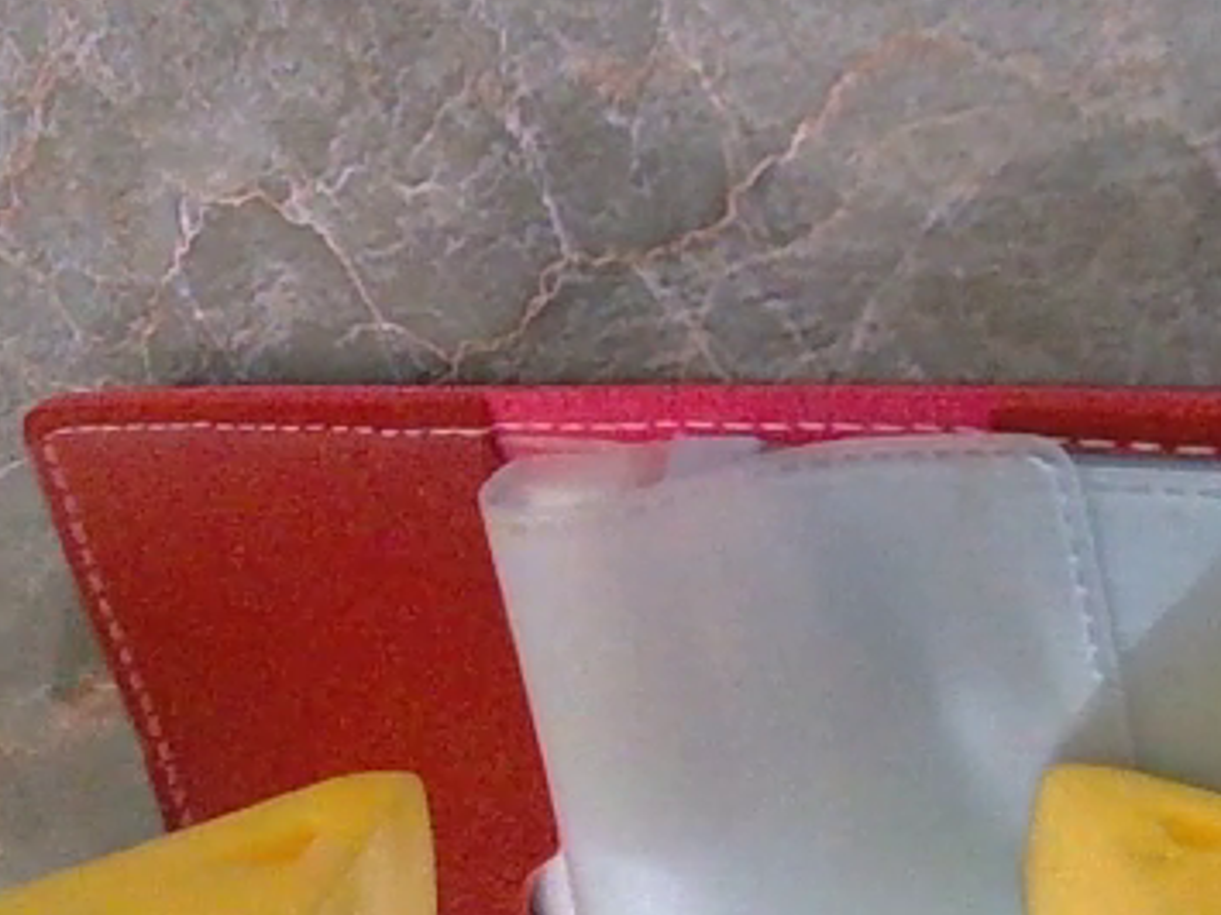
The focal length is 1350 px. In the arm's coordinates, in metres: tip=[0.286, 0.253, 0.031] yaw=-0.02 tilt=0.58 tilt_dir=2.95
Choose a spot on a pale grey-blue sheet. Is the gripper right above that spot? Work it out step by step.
Pale grey-blue sheet: at (782, 641)
Where the gripper would land: (803, 745)
Error right in the image ~ -0.002 m
Error up in the image ~ 0.008 m
Image right, in the arm's axes = (cos(yaw), sin(yaw)) = (cos(-0.02), sin(-0.02)) = (1.000, -0.020)
Image up, in the arm's axes = (-sin(yaw), cos(yaw)) = (0.020, 1.000)
Move = error right * image right + error up * image up = -0.002 * (1.000, -0.020) + 0.008 * (0.020, 1.000) = (-0.002, 0.008) m
New position = tip + move = (0.286, 0.253) + (-0.002, 0.008) = (0.284, 0.261) m
Distance to move = sqrt((-0.002)**2 + 0.008**2) = 0.008 m
Lined up (within 0.02 m)? 0.008 < 0.02, so yes
